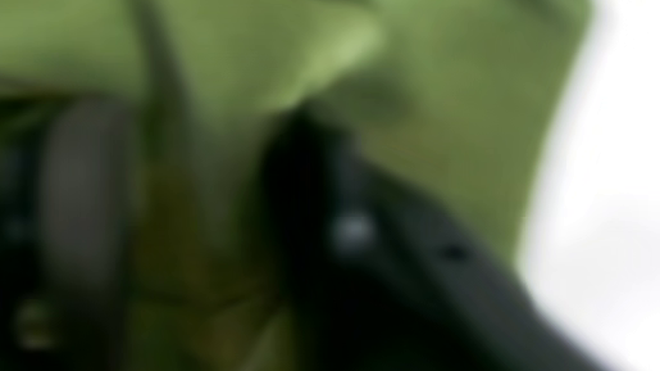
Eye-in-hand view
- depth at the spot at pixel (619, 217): 16.7 centimeters
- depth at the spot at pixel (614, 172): 16.4 centimeters
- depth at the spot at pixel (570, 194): 16.3 centimeters
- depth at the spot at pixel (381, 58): 12.3 centimeters
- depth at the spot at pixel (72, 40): 10.7 centimeters
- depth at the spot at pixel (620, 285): 17.1 centimeters
